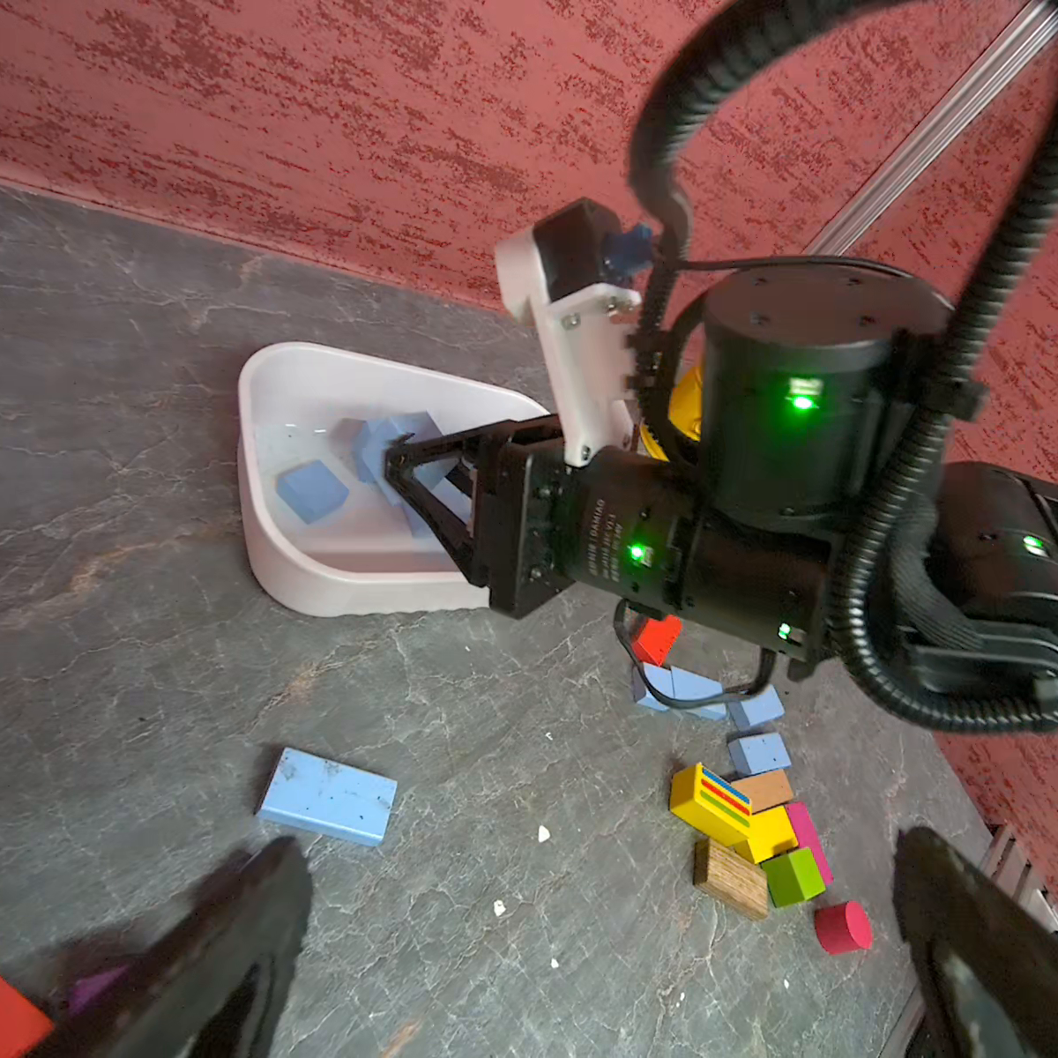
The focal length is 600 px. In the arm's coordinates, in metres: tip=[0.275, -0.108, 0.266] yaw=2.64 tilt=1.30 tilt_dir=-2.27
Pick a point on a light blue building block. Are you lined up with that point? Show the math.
Light blue building block: pixel (330, 799)
Spot straight below the gripper: (242, 1034)
Error right in the picture: about 0.004 m
Error up in the picture: about 0.087 m
Picture right, in the arm's axes = (cos(yaw), sin(yaw)) = (cos(2.64), sin(2.64)) = (-0.877, 0.481)
Picture up, in the arm's axes = (-sin(yaw), cos(yaw)) = (-0.481, -0.877)
Move = error right * picture right + error up * picture up = 0.004 * (-0.877, 0.481) + 0.087 * (-0.481, -0.877) = (-0.045, -0.074) m
New position = tip + move = (0.275, -0.108) + (-0.045, -0.074) = (0.230, -0.182) m
Length of the move = sqrt((-0.045)^2 + (-0.074)^2) = 0.087 m
Lined up (within 0.02 m)? 0.087 >= 0.02, so no
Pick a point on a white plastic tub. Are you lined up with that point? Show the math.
White plastic tub: pixel (341, 383)
Spot straight below the gripper: (242, 1034)
Error right in the picture: about -0.072 m (as if seen from straight overhead; perspective puts the point's pixel right of the landing spot)
Error up in the picture: about 0.315 m
Picture right, in the arm's axes = (cos(yaw), sin(yaw)) = (cos(2.64), sin(2.64)) = (-0.877, 0.481)
Picture up, in the arm's axes = (-sin(yaw), cos(yaw)) = (-0.481, -0.877)
Move = error right * picture right + error up * picture up = -0.072 * (-0.877, 0.481) + 0.315 * (-0.481, -0.877) = (-0.088, -0.311) m
New position = tip + move = (0.275, -0.108) + (-0.088, -0.311) = (0.187, -0.419) m
Length of the move = sqrt((-0.088)^2 + (-0.311)^2) = 0.323 m
Lined up (within 0.02 m)? 0.323 >= 0.02, so no
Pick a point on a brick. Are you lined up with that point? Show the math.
Brick: pixel (724, 875)
Spot straight below the gripper: (242, 1034)
Error right in the picture: about 0.280 m
Error up in the picture: about 0.097 m
Picture right, in the arm's axes = (cos(yaw), sin(yaw)) = (cos(2.64), sin(2.64)) = (-0.877, 0.481)
Picture up, in the arm's axes = (-sin(yaw), cos(yaw)) = (-0.481, -0.877)
Move = error right * picture right + error up * picture up = 0.280 * (-0.877, 0.481) + 0.097 * (-0.481, -0.877) = (-0.292, 0.050) m
New position = tip + move = (0.275, -0.108) + (-0.292, 0.050) = (-0.017, -0.058) m
Length of the move = sqrt((-0.292)^2 + 0.050^2) = 0.296 m
Lined up (within 0.02 m)? 0.296 >= 0.02, so no
